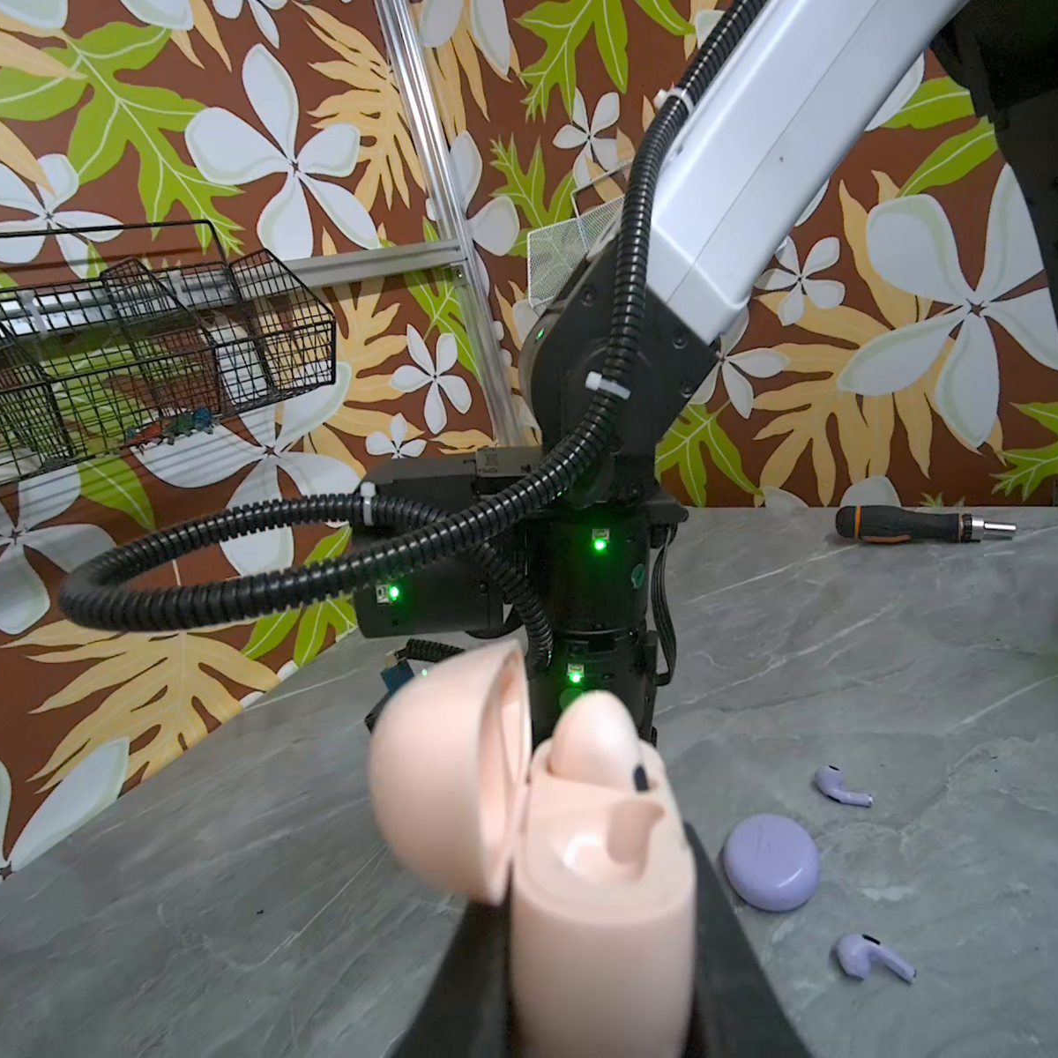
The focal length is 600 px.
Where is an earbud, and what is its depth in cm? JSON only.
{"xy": [857, 949], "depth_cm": 27.6}
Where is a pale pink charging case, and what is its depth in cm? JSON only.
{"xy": [499, 828], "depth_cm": 6.7}
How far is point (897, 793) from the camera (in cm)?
35.3
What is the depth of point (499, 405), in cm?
98.2
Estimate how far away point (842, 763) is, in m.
0.38
